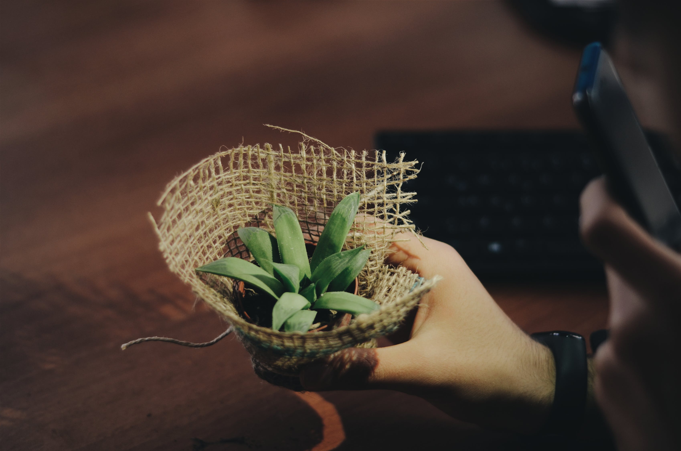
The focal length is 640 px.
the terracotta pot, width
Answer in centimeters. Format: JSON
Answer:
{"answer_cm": 5.8}
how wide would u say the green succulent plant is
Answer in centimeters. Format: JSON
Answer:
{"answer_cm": 8.0}
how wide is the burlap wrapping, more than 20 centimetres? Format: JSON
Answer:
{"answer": false}
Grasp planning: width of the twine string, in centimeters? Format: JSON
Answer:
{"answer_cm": 0.2}
